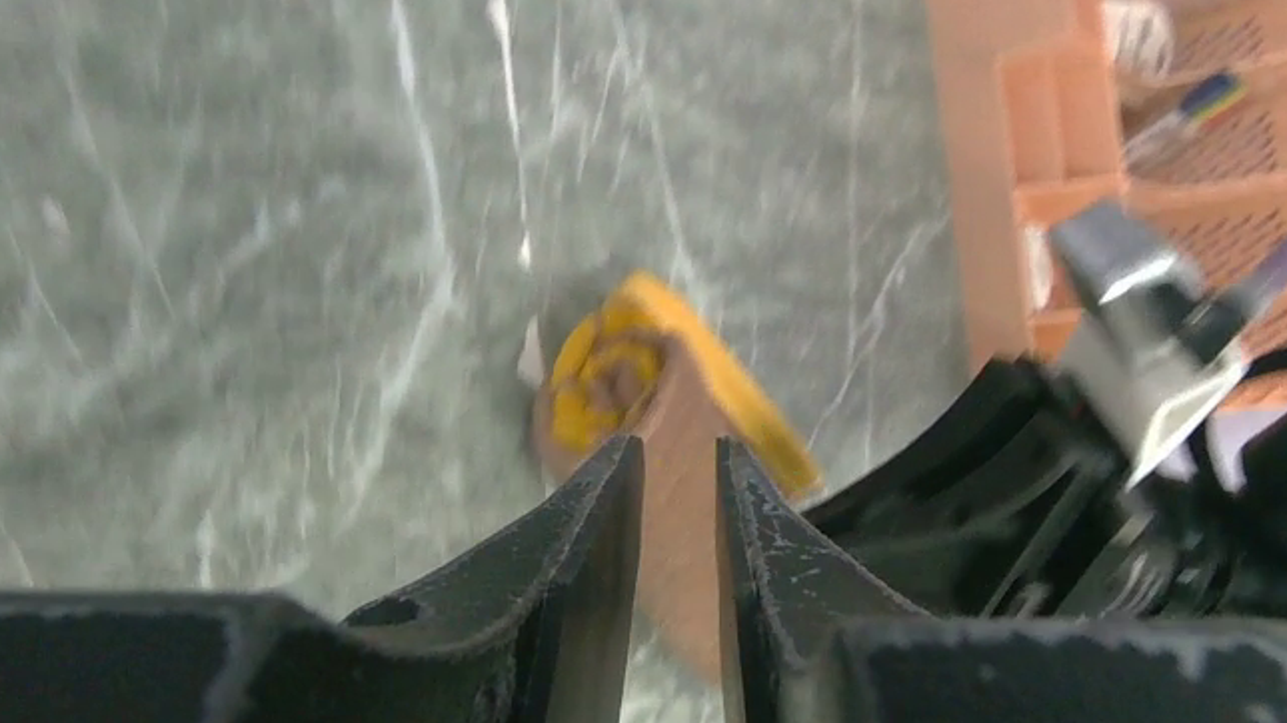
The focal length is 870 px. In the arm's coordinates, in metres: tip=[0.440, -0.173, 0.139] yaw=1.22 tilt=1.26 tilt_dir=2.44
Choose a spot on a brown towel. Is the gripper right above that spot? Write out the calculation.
Brown towel: at (622, 388)
Going straight down, the gripper lands at: (332, 483)
Gap right in the picture ≈ 0.077 m
Gap up in the picture ≈ 0.035 m
Picture right, in the arm's axes = (cos(yaw), sin(yaw)) = (cos(1.22), sin(1.22)) = (0.344, 0.939)
Picture up, in the arm's axes = (-sin(yaw), cos(yaw)) = (-0.939, 0.344)
Move = gap right × picture right + gap up × picture up = 0.077 × (0.344, 0.939) + 0.035 × (-0.939, 0.344) = (-0.006, 0.084) m
Goal = tip + move = (0.440, -0.173) + (-0.006, 0.084) = (0.434, -0.089) m
Length of the move = √((-0.006)² + 0.084²) = 0.084 m
Lined up (within 0.02 m)? 0.084 ≥ 0.02, so no
